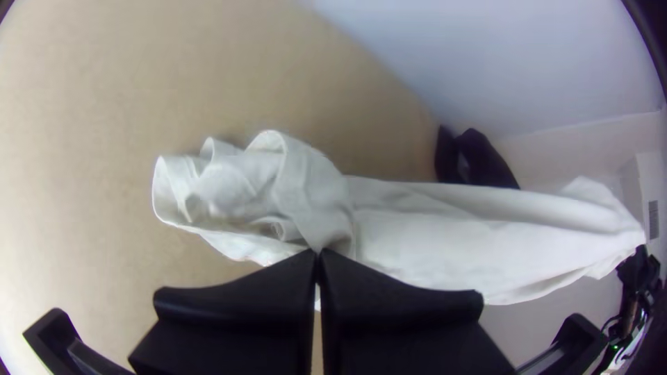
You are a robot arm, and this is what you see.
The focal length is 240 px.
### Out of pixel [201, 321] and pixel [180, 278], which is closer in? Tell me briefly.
Going with pixel [201, 321].

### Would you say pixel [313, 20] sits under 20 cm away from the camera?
No.

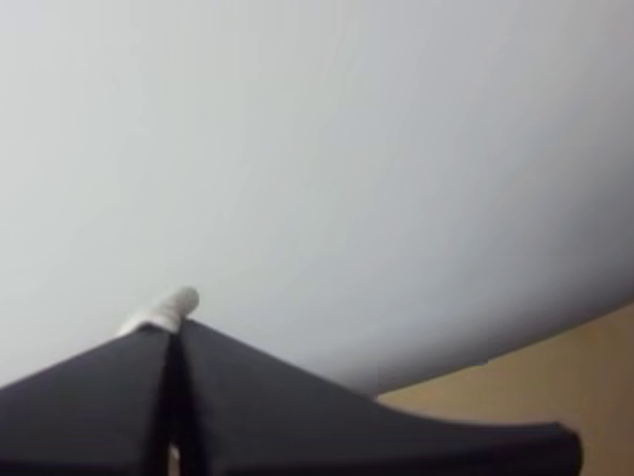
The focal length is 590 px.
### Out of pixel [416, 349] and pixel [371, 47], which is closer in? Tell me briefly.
Going with pixel [371, 47].

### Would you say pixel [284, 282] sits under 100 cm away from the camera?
Yes.

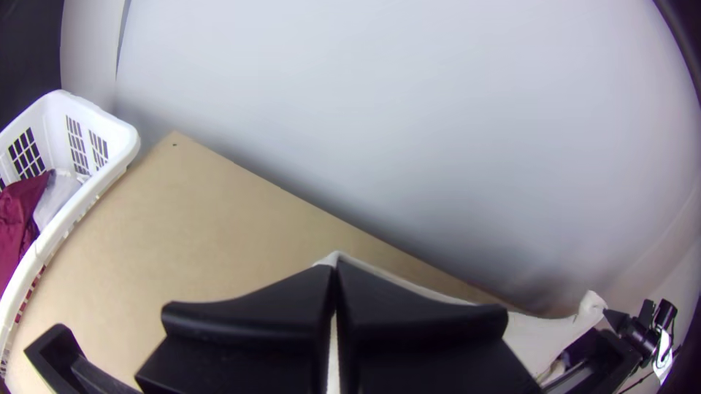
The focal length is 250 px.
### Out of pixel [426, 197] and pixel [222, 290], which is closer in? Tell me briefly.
Going with pixel [222, 290].

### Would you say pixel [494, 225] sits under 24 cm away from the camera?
No.

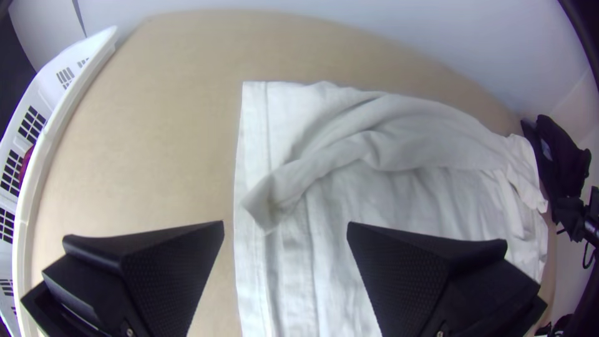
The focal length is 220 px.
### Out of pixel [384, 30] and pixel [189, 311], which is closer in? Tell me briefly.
Going with pixel [189, 311].

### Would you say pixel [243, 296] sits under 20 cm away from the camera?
Yes.

